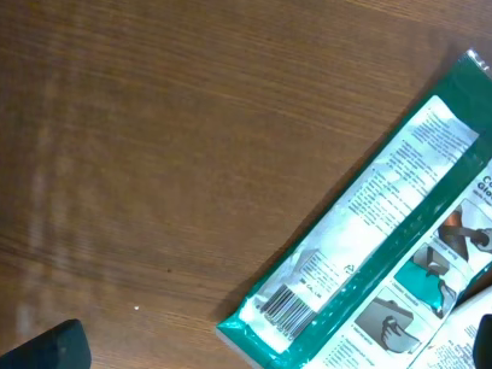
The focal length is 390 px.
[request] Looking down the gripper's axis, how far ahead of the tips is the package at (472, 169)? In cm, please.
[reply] 22.8
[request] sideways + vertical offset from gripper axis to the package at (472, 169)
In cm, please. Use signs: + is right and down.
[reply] [15.3, 4.5]
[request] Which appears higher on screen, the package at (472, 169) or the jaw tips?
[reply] the package at (472, 169)
